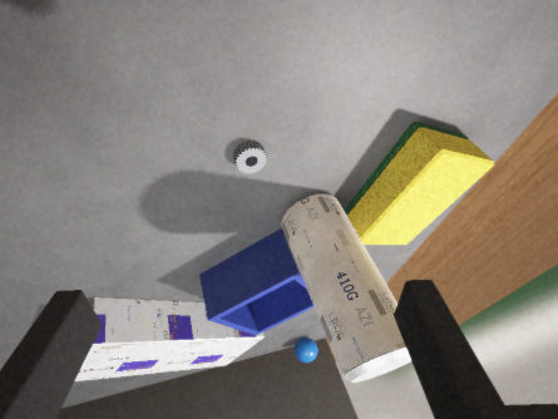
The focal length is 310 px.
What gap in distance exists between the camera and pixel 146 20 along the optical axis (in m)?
0.133

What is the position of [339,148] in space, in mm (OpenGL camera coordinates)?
(43, 43, -225)

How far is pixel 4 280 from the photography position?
21.5cm

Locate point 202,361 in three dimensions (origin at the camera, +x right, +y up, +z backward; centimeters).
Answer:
(-9.2, -18.3, -35.2)

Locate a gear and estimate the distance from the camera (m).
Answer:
[251,162], 0.202 m

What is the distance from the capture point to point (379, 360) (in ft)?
0.557

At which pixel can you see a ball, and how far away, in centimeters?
(305,349), 52.8 centimeters

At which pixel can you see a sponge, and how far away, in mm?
[415,185], 225 mm

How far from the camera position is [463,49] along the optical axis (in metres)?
0.196

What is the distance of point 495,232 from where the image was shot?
243.8cm

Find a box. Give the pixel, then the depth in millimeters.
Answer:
[158, 339], 273 millimeters

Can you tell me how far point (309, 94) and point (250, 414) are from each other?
0.622 metres

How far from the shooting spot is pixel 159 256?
251 millimetres

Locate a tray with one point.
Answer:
(253,281)

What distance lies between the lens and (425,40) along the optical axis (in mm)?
183

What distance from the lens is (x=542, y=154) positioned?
1743mm

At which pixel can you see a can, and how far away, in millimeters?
[345,289], 196 millimeters
